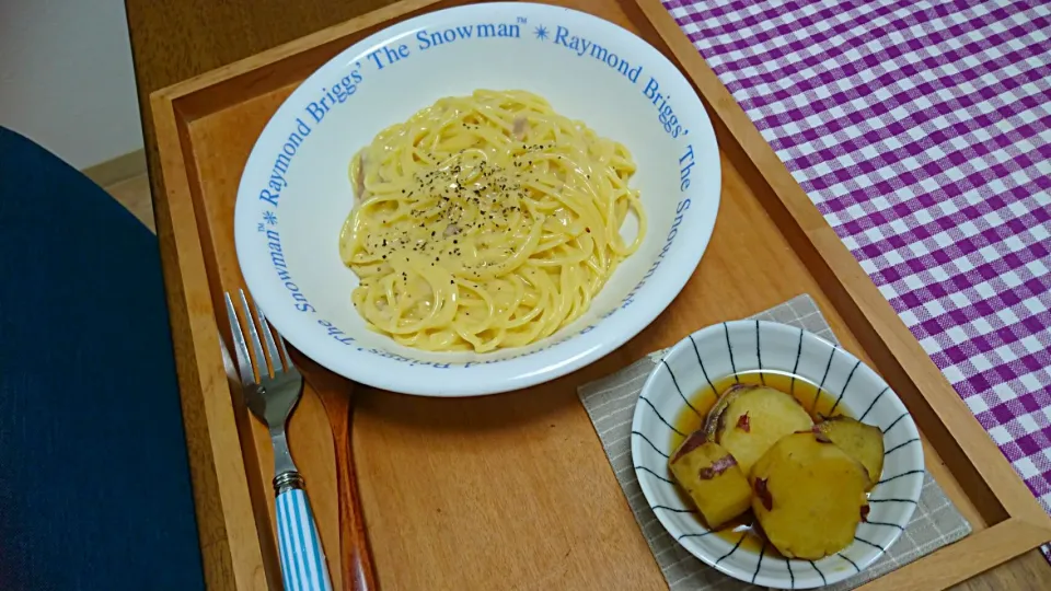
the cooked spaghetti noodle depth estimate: 52.6 centimetres
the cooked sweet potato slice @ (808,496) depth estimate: 39.1 centimetres
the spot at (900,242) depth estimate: 51.6 centimetres
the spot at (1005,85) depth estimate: 56.7 centimetres
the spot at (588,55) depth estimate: 54.9 centimetres
